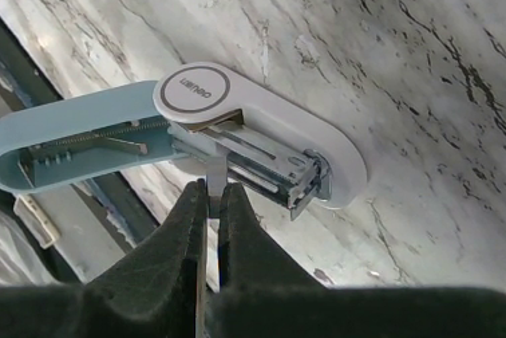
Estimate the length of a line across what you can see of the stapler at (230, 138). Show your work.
Physical span ≈ 10.7 cm
Endpoints: (3, 118), (356, 150)
Span in pixels = √((356 - 3)² + (150 - 118)²) = 354 px
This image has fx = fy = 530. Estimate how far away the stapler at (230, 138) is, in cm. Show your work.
Distance = focal length × physical span / span in pixels = 530 × 10.7 / 354 = 16.0 cm
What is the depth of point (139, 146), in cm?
16.5
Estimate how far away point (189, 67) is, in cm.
16.8
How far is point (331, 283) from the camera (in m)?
0.20
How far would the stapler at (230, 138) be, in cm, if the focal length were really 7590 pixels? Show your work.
Distance = focal length × physical span / span in pixels = 7590 × 10.7 / 354 = 229.4 cm
